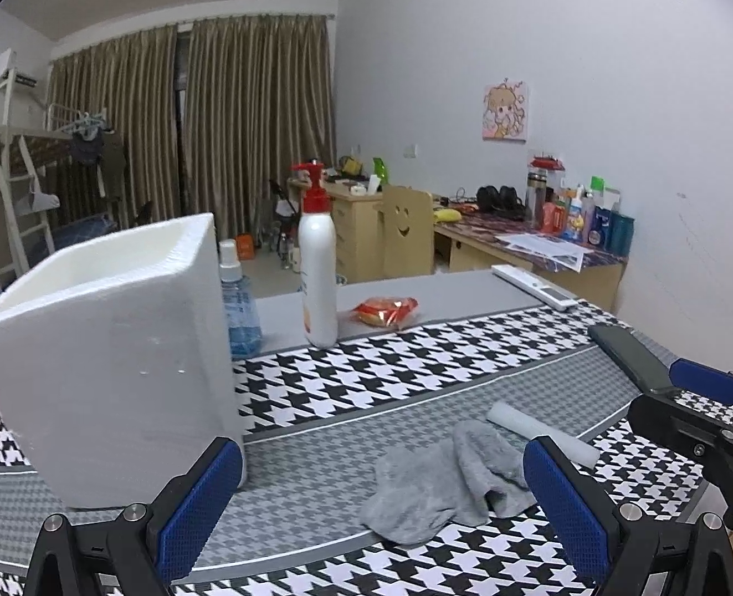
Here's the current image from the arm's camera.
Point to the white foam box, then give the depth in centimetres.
(x=108, y=352), 13.1 cm

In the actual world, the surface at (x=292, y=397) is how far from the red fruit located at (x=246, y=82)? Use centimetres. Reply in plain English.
This image doesn't seem to have a red fruit in it.

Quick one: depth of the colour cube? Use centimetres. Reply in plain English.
I don't see any colour cube in this image.

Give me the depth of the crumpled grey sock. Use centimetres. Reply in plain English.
I'd estimate 20.3 cm.

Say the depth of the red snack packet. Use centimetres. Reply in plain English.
The red snack packet sits about 41.6 cm away.

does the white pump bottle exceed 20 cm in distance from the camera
yes

